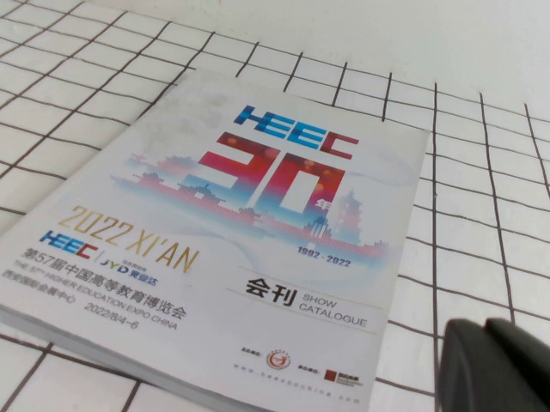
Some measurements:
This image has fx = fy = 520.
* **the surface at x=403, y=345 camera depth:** 30.3 centimeters
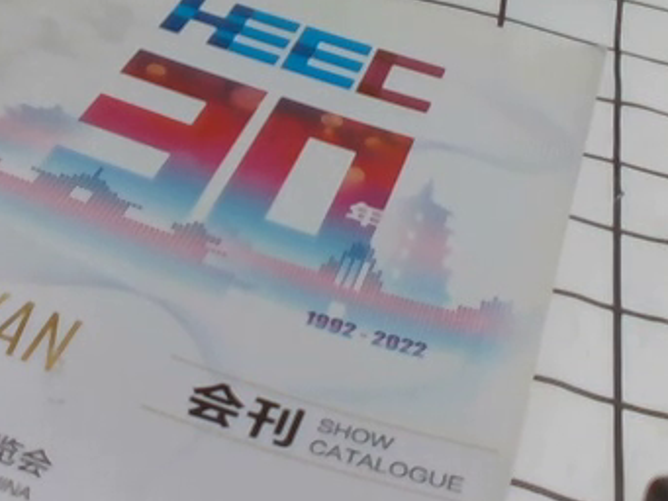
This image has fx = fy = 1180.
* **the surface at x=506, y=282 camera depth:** 35.2 centimeters
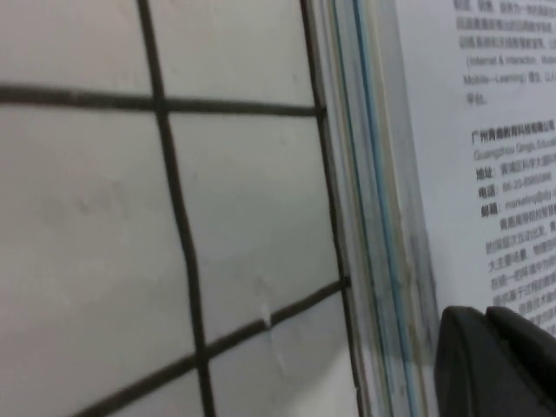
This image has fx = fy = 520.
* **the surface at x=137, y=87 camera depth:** 10.9 centimeters
